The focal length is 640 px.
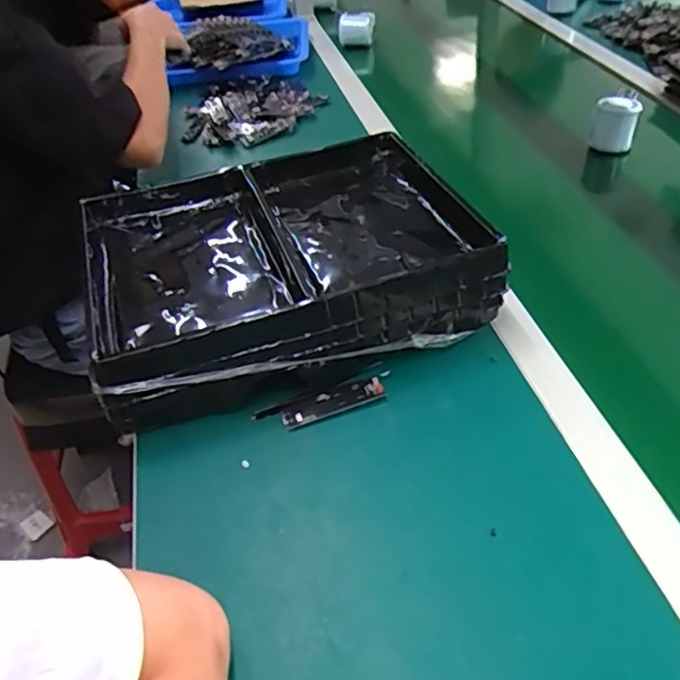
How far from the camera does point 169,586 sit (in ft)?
1.250

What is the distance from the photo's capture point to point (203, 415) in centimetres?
57.4

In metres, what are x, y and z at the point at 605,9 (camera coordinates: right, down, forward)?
(0.561, -0.697, 1.346)

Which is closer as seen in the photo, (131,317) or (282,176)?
(131,317)

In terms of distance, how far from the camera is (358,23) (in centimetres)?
128.0

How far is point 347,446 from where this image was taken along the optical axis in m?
0.537

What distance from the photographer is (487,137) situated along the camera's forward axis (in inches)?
66.77

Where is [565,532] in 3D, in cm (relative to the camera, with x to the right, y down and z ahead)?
(16.7, 14.2, 47.2)

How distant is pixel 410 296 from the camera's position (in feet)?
1.852

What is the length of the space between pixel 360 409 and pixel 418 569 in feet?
0.518

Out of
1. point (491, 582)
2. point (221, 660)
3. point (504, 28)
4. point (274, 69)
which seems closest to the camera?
point (221, 660)

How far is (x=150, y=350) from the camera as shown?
20.40 inches

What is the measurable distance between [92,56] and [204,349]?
5.954 ft

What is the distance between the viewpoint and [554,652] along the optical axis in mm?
403

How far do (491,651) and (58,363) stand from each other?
0.844 meters

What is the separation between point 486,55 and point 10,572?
151.7 cm

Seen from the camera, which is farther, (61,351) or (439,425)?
(61,351)

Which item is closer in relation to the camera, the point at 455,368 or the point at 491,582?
the point at 491,582

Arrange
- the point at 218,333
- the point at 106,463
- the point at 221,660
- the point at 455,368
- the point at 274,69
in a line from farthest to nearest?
the point at 106,463 > the point at 274,69 > the point at 455,368 > the point at 218,333 > the point at 221,660

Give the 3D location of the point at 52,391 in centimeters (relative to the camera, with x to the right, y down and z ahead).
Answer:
(-46.6, 8.3, 103.3)

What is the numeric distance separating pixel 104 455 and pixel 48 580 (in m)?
1.118

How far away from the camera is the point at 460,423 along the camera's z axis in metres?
0.546

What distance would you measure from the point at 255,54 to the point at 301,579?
1.082 m
